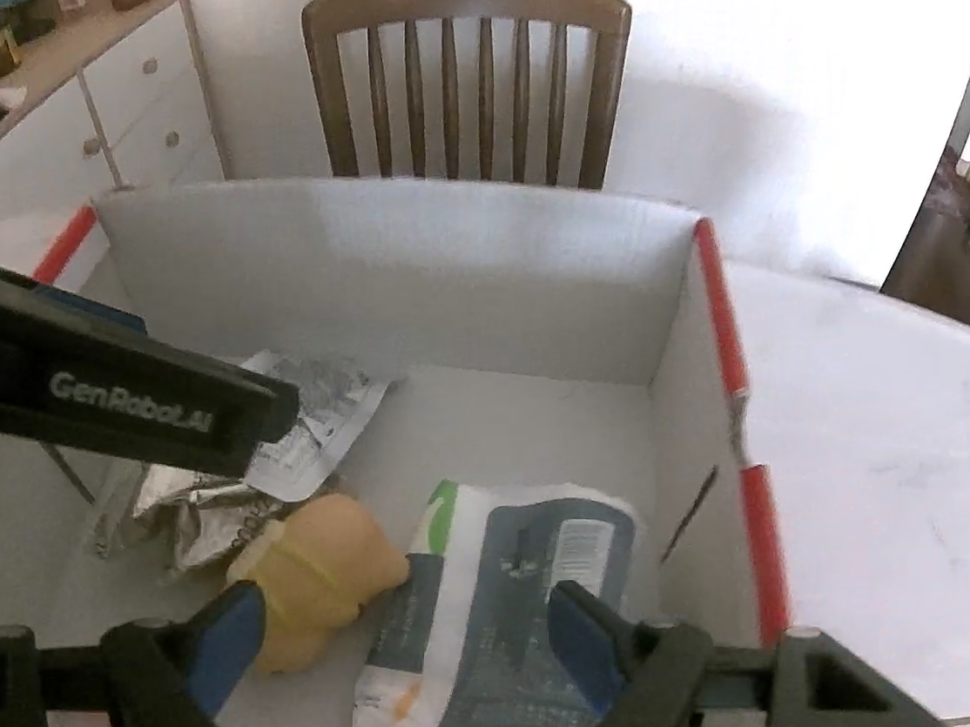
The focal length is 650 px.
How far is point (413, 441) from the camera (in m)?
0.304
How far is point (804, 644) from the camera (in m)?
0.078
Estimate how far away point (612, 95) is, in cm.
81.3
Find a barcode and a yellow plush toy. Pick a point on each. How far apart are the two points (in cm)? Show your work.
Barcode: at (586, 540), depth ≈ 21.0 cm
Yellow plush toy: at (319, 563), depth ≈ 22.1 cm
Gap across the image ≈ 9.1 cm
Depth gap = 22.1 − 21.0 = 1.1 cm
Straight-line distance = √(gap across the image² + depth gap²) = √(9.1² + 1.1²) = 9.2 cm
